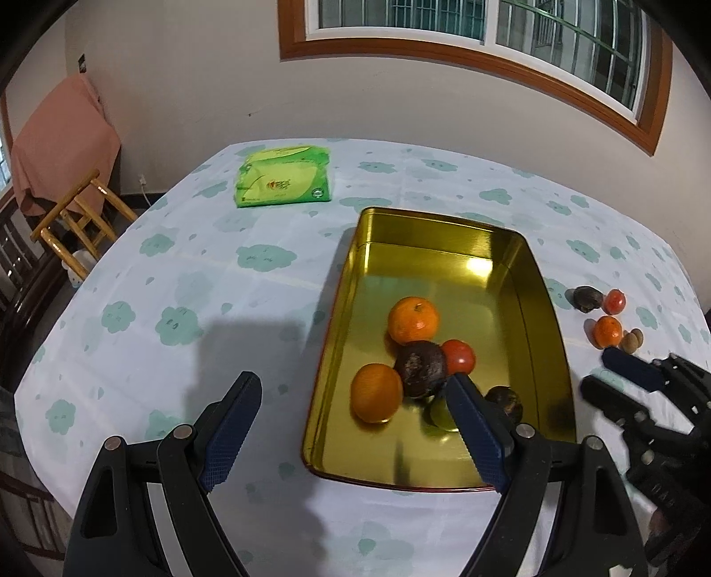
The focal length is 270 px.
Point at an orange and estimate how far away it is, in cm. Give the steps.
Pixel: (413, 319)
Edges: (388, 323), (438, 315)
Size in pixels = sqrt((438 - 388)^2 + (323 - 315)^2) = 51 px
Actual size ≈ 4.0 cm
Depth = focal length * actual size / size in pixels = 270 * 4.0 / 51 = 21.2 cm
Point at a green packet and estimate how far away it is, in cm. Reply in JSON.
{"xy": [294, 173], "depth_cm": 31.7}
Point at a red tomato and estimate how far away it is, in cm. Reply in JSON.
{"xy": [460, 355], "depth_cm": 18.5}
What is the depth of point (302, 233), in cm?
31.1
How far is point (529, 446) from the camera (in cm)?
6.1
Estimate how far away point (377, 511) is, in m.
0.141
